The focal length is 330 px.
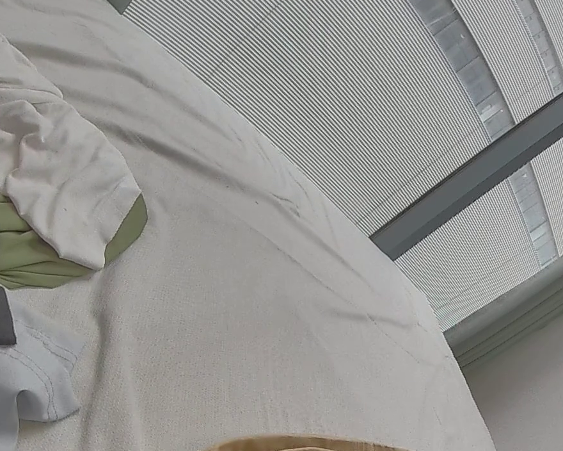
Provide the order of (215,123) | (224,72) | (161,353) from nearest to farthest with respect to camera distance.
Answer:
(161,353) → (215,123) → (224,72)

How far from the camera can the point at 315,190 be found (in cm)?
114.3

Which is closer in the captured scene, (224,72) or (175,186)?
(175,186)

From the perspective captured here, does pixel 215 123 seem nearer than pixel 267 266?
No

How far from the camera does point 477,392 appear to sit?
1612 mm

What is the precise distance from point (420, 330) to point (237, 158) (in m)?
0.74

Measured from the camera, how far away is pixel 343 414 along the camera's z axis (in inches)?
13.64

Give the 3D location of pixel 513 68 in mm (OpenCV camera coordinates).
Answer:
(889, -694, 1157)

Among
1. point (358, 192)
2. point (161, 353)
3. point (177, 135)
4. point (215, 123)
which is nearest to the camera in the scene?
point (161, 353)

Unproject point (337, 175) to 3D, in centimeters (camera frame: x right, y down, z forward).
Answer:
(21.8, -20.1, 134.3)

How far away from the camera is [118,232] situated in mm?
286

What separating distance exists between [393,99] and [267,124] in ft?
1.53

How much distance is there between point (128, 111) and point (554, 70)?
159.2 centimetres

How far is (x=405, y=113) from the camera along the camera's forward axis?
4.069 feet

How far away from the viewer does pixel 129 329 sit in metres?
0.23

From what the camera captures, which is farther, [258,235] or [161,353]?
[258,235]

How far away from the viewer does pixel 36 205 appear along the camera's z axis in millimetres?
223

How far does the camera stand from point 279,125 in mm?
1220

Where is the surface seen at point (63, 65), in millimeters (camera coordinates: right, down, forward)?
(-305, -246, 431)

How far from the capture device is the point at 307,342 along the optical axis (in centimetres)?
40.3

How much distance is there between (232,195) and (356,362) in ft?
1.07

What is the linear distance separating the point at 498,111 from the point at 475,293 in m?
0.94

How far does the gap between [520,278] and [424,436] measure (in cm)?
156.3
